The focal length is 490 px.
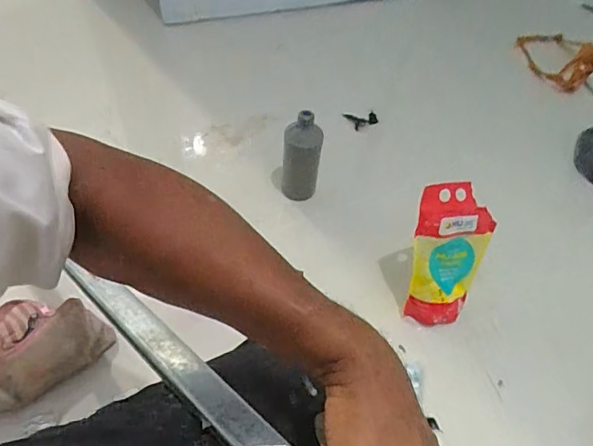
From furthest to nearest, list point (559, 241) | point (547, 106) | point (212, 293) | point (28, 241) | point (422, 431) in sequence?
point (547, 106) > point (559, 241) > point (212, 293) > point (422, 431) > point (28, 241)

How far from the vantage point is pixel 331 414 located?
30.4 centimetres

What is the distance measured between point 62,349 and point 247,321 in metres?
0.495

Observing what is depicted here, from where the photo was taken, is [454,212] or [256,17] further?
[256,17]

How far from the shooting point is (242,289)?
0.318m

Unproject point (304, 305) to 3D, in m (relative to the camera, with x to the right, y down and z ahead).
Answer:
(0.006, 0.054, 0.321)

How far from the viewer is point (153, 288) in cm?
34.3

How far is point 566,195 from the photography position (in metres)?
1.131

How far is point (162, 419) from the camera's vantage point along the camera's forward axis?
0.402 metres

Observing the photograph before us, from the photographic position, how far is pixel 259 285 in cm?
31.6

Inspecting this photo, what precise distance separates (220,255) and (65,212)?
0.096m

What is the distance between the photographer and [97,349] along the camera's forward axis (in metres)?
0.774

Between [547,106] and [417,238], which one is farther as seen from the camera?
[547,106]

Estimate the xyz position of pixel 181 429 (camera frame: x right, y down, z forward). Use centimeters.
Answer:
(-9.2, 16.5, 38.9)

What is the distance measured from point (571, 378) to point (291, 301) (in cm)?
81.0

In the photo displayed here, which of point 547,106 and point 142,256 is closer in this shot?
point 142,256

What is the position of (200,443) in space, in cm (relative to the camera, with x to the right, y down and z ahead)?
(-7.5, 17.3, 38.2)

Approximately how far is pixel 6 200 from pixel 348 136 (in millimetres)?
1011

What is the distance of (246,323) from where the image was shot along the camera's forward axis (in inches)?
13.12

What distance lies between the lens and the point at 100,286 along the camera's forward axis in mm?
493

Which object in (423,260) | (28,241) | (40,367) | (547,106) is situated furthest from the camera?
(547,106)

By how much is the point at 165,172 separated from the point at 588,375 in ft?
2.982

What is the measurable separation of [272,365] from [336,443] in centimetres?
15.9
